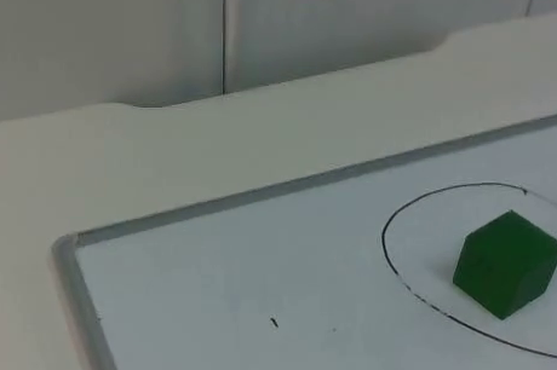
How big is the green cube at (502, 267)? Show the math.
Physical size ~ 6.8 cm
Edges: (479, 303), (532, 224)
Size in the image = sqrt((532 - 479)**2 + (303 - 224)**2) = 95 px
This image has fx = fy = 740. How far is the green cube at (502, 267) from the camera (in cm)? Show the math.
Distance = focal length * physical size / size in the image = 740 * 6.8 / 95 = 53.0 cm
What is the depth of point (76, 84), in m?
0.76
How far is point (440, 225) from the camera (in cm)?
63.0
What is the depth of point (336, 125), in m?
0.75
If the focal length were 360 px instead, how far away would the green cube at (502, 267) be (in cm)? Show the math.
Distance = focal length * physical size / size in the image = 360 * 6.8 / 95 = 25.8 cm
